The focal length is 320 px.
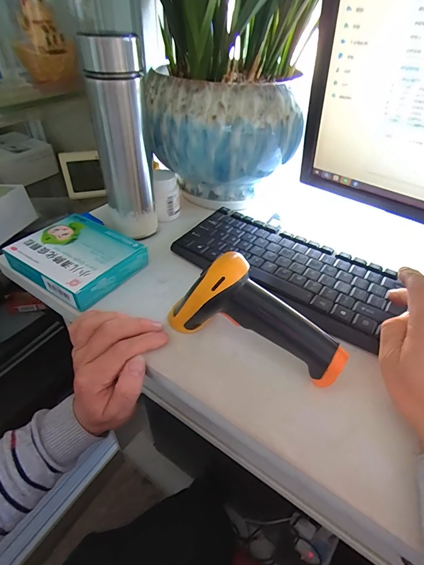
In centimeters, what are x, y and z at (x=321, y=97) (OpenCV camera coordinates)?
(13.3, -22.6, 39.1)

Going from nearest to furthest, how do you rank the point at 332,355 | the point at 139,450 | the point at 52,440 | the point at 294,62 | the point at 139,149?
the point at 332,355 → the point at 52,440 → the point at 139,149 → the point at 294,62 → the point at 139,450

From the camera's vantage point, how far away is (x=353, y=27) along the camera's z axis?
1.078 feet

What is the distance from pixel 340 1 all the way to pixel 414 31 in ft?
0.264

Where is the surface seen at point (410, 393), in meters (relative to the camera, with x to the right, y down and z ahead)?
(0.150, 0.084, 0.241)

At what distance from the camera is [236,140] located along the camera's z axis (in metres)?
0.402

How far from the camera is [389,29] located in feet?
1.022

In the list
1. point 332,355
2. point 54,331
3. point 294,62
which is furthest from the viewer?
point 54,331

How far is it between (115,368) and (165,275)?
138 mm

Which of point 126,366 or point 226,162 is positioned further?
point 226,162

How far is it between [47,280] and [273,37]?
1.328ft

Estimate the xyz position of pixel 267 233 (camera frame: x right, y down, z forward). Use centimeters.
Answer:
(7.6, -6.7, 44.1)

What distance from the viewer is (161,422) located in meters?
0.852

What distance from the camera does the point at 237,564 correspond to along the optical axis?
0.731 meters

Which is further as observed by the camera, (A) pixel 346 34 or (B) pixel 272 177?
(B) pixel 272 177

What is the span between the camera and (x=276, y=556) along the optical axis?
2.396ft

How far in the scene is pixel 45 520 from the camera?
0.808 m

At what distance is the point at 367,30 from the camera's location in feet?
1.064

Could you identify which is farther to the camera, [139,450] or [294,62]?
[139,450]

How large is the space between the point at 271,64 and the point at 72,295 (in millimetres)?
394

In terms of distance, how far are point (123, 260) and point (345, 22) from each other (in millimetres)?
342

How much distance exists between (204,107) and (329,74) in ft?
0.486

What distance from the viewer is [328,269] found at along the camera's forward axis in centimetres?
38.9
